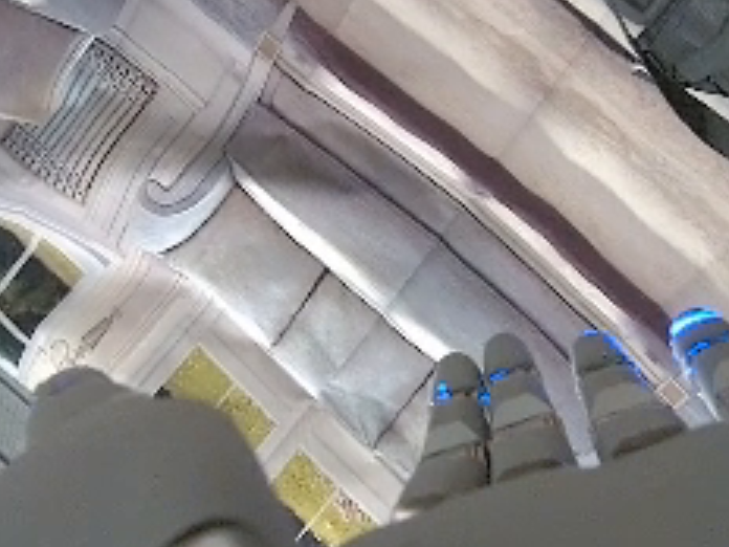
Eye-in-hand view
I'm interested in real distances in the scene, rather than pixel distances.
distance from the spot at (614,278) to the spot at (425,136) is roughly 266mm
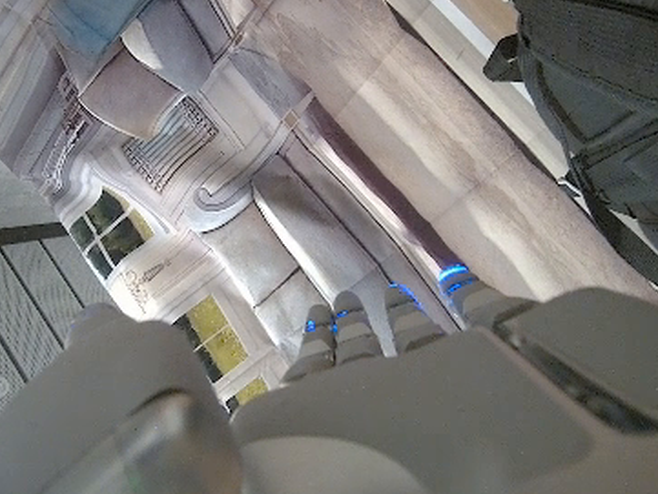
distance from the spot at (420,13) to the spot at (347,137) is roughly 198mm
